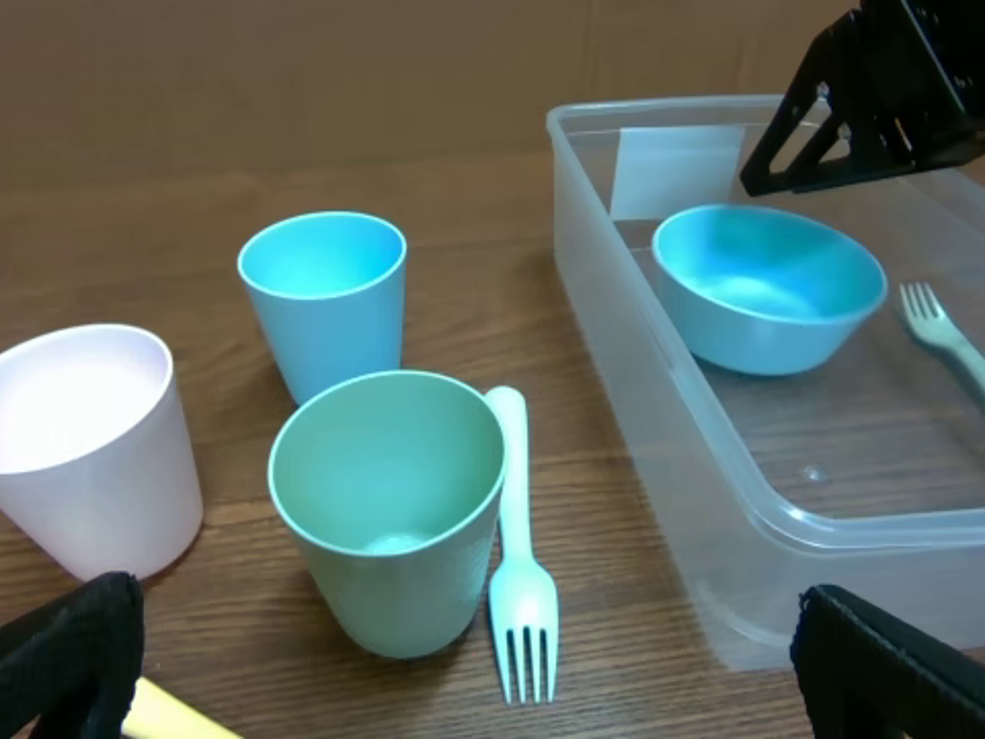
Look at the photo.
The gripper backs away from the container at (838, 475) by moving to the left.
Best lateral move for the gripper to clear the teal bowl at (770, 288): left.
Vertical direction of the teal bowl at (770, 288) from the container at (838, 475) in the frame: up
